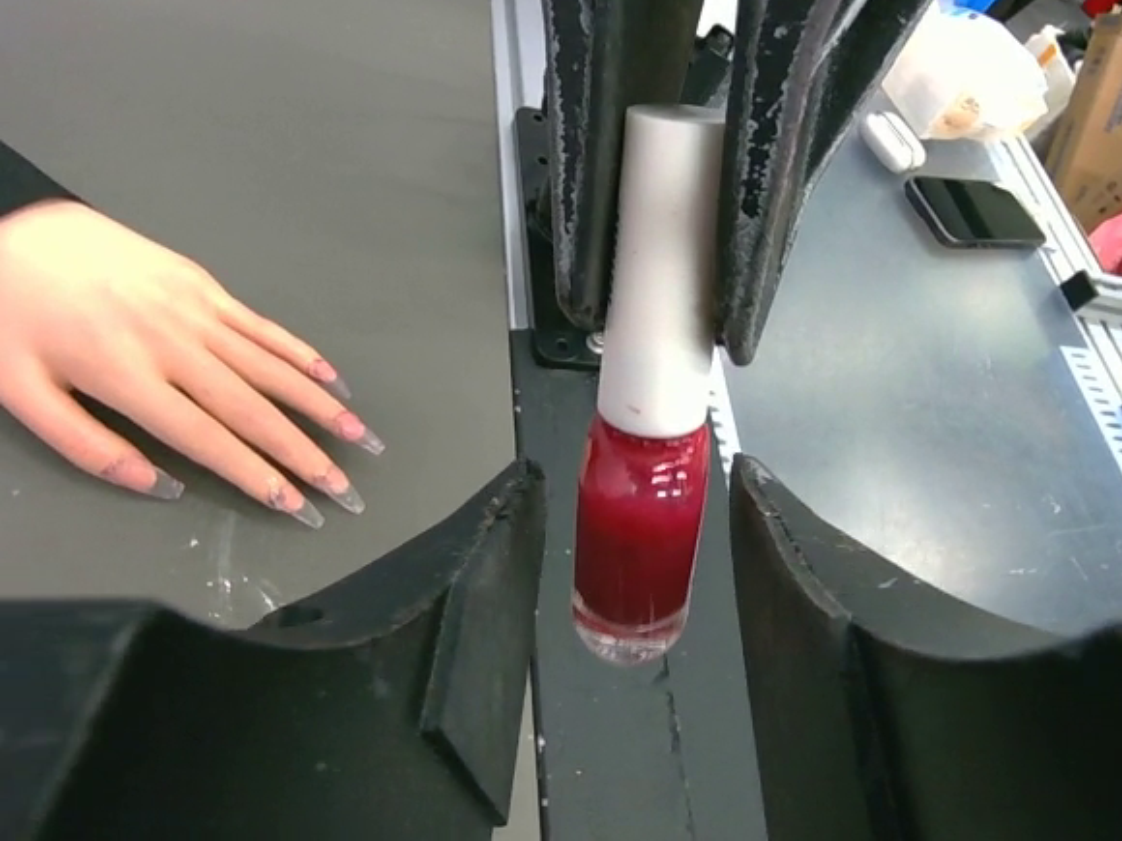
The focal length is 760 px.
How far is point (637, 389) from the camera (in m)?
0.104
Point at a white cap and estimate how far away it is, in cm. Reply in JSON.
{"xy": [660, 318], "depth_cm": 9.8}
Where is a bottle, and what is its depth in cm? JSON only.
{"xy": [647, 445], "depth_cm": 10.7}
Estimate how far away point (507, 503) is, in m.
0.120
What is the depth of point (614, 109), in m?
0.091
